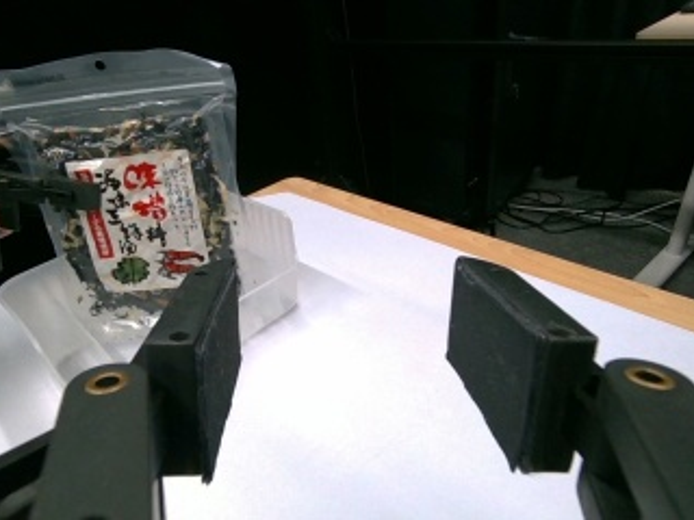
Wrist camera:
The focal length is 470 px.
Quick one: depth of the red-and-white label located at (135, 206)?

The depth is 14.8 in.

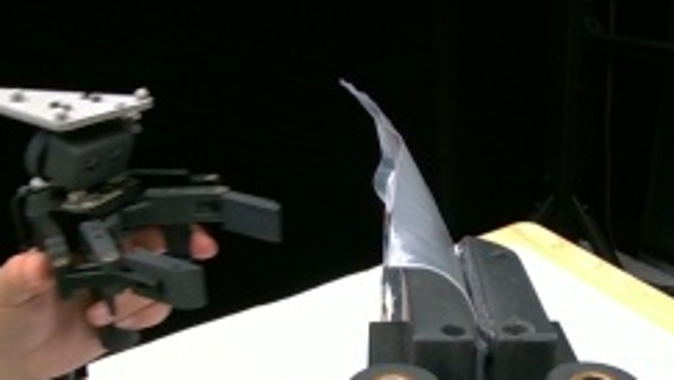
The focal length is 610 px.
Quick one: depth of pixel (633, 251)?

The depth is 71.3 in.

